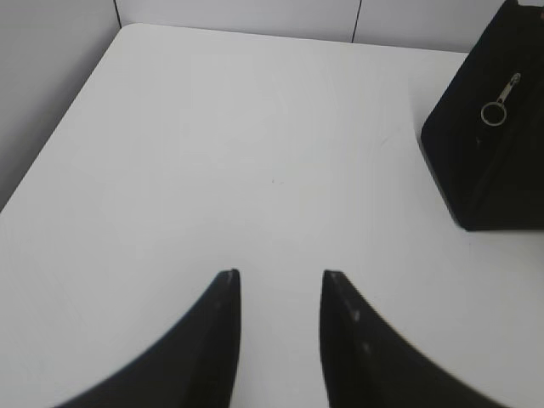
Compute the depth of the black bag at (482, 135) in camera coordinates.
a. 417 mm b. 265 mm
a.
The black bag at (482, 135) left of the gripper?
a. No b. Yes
a.
